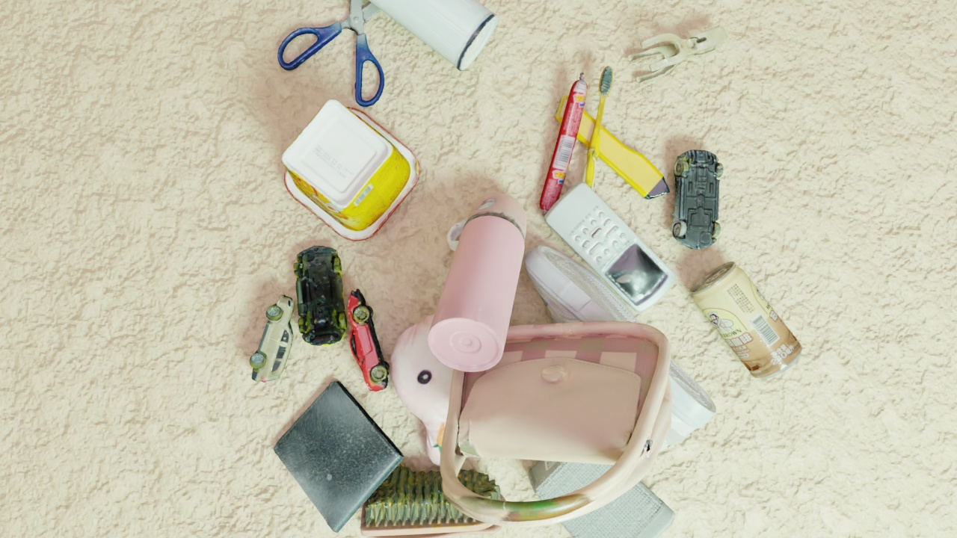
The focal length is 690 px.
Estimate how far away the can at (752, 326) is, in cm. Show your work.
Opposite edges: (709, 274), (785, 369)
Physical span ≈ 12.7 cm
Span in pixels = sqrt((785 - 709)^2 + (369 - 274)^2) = 122 px
Distance = focal length * physical span / span in pixels = 690 * 12.7 / 122 = 71.8 cm
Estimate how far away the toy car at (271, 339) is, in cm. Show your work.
Opposite edges: (290, 296), (261, 381)
Physical span ≈ 9.2 cm
Span in pixels = sqrt((290 - 261)^2 + (381 - 296)^2) = 90 px
Distance = focal length * physical span / span in pixels = 690 * 9.2 / 90 = 70.5 cm
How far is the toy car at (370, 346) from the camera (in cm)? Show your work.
Opposite edges: (350, 292), (380, 390)
Physical span ≈ 10.4 cm
Span in pixels = sqrt((380 - 350)^2 + (390 - 292)^2) = 102 px
Distance = focal length * physical span / span in pixels = 690 * 10.4 / 102 = 70.4 cm
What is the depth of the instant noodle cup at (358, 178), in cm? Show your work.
Opposite edges: (302, 130), (397, 208)
Physical span ≈ 11.9 cm
Span in pixels = sqrt((397 - 302)^2 + (208 - 130)^2) = 123 px
Distance = focal length * physical span / span in pixels = 690 * 11.9 / 123 = 66.8 cm
